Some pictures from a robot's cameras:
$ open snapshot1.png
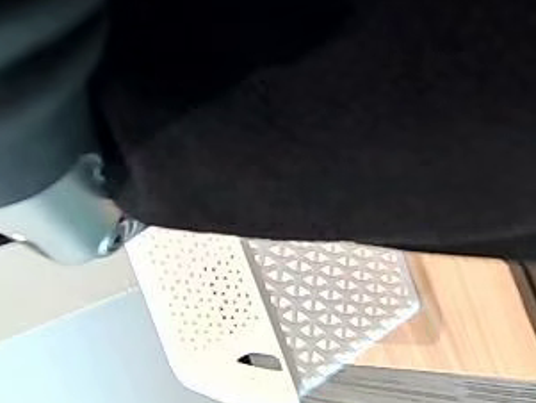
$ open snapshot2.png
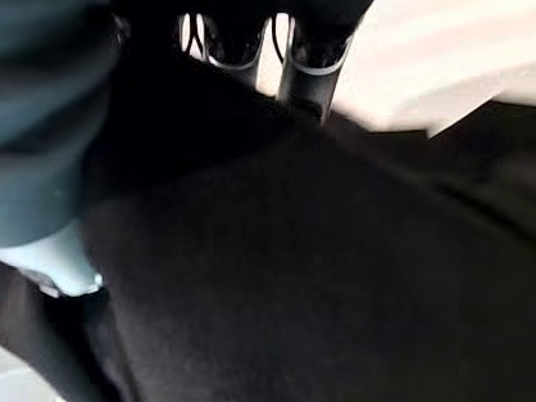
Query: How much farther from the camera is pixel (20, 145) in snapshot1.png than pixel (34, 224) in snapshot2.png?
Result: 2.8 cm
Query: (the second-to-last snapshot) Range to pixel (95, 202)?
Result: 12.0 cm
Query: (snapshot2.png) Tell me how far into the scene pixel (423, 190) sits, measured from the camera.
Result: 9.0 cm
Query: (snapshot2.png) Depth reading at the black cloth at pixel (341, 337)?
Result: 7.1 cm
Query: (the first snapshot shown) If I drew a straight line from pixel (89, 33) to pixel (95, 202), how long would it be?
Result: 4.4 cm
